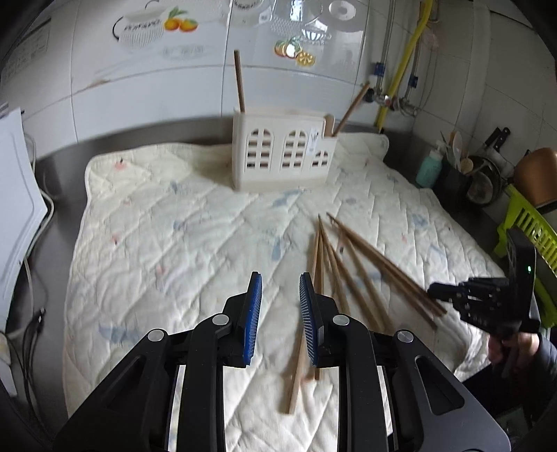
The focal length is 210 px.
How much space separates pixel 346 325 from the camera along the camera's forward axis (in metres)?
0.073

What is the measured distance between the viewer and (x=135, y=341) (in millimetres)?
153

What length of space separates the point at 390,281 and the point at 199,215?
29.3 cm

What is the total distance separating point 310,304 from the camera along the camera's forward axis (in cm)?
9.2

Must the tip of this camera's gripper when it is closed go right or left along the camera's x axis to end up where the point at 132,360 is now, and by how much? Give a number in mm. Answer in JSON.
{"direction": "left", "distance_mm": 50}

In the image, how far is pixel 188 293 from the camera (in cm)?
21.1

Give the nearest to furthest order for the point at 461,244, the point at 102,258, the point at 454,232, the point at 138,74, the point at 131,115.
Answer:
1. the point at 102,258
2. the point at 138,74
3. the point at 131,115
4. the point at 461,244
5. the point at 454,232

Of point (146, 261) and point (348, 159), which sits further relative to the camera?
point (348, 159)

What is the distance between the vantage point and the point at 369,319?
21.2cm

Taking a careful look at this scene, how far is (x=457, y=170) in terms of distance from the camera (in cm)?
44.1

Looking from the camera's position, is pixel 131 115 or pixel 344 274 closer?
pixel 344 274

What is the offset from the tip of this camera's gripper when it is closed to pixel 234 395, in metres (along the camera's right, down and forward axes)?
(-0.040, 0.113, 0.008)

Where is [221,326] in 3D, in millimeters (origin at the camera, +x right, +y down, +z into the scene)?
(-22, 38, 73)

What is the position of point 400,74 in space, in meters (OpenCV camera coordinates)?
(0.333, -0.421, 0.418)

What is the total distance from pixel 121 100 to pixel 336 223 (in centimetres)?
46.6

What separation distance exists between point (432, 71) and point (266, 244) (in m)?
0.795

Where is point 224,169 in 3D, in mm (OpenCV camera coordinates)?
(-118, -117, 428)

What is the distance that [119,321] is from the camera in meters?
0.163

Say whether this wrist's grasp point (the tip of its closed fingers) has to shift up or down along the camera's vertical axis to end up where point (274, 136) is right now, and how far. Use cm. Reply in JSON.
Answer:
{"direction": "up", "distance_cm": 17.7}

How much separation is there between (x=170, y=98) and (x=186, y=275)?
335 mm

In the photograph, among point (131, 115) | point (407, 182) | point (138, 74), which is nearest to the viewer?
point (138, 74)

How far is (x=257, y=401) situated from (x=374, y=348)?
0.458ft

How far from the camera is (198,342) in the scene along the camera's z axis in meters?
0.063

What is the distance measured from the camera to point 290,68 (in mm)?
372

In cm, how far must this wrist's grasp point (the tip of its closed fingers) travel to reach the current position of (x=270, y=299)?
10.4

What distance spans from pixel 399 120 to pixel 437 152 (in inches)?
6.63
